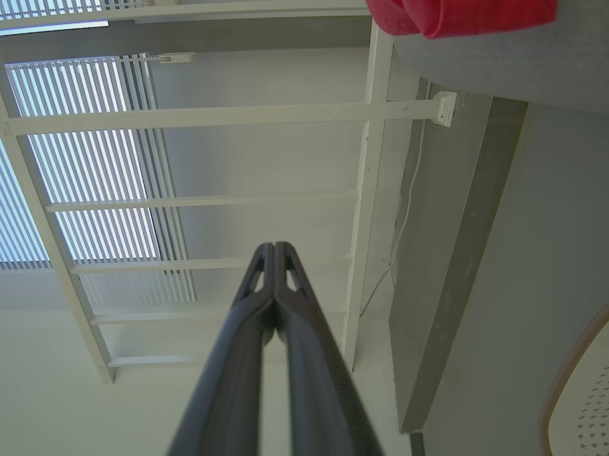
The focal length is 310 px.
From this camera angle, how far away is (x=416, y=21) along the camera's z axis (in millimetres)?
173

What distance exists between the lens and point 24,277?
3.505 feet

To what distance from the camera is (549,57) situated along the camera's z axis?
0.20m

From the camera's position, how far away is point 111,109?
821 mm

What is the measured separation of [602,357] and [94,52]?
1.12 metres

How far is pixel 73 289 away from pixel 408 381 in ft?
3.44

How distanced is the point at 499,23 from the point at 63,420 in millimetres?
1407

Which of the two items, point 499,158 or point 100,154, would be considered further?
point 100,154

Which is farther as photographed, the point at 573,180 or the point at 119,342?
the point at 119,342

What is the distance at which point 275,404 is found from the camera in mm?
1013

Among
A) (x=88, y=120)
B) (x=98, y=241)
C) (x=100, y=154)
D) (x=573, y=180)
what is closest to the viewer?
(x=573, y=180)

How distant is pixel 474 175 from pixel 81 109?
1013 millimetres

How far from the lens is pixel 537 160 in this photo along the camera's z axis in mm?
592

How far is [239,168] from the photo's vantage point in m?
0.97

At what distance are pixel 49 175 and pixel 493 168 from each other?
1141 mm

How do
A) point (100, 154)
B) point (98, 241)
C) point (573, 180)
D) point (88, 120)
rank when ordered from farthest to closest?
point (98, 241) > point (100, 154) > point (88, 120) > point (573, 180)

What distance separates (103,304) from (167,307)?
24.0 centimetres

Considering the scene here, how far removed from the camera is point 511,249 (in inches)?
26.36

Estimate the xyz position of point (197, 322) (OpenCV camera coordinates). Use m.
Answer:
(-0.388, 0.348, 1.091)

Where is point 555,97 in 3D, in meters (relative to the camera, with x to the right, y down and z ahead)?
(0.167, -0.087, 0.221)

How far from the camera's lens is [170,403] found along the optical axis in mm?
987

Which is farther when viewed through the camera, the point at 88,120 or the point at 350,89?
the point at 350,89

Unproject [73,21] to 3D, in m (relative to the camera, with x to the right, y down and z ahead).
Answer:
(-0.490, -0.445, 0.587)
